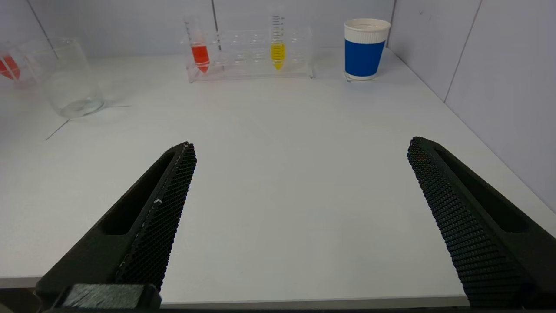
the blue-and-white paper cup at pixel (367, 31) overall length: 0.107 metres
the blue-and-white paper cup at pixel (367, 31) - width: 0.063 metres
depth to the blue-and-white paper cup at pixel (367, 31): 0.453 metres
